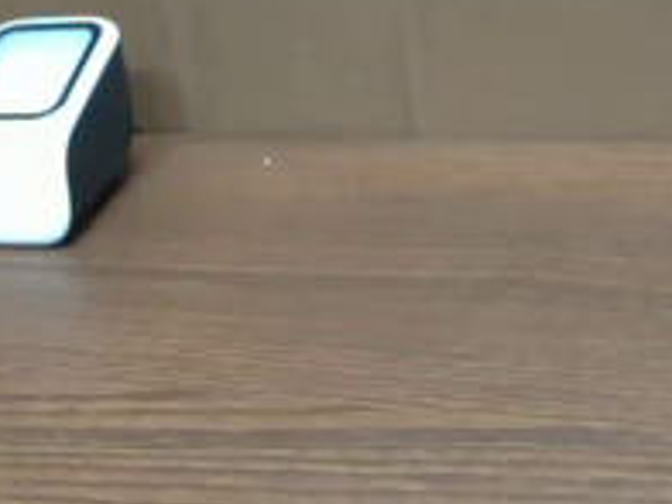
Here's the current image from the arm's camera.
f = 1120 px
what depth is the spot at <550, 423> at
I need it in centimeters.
41.2

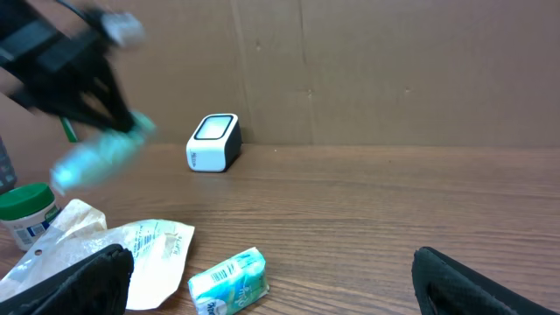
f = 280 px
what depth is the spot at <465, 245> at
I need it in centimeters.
32.9

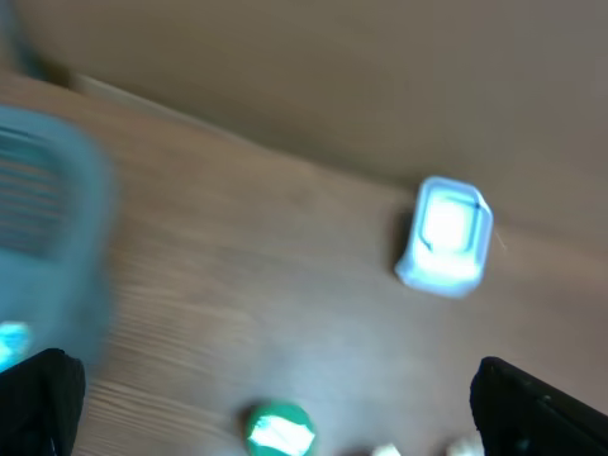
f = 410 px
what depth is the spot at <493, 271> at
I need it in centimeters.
62.4

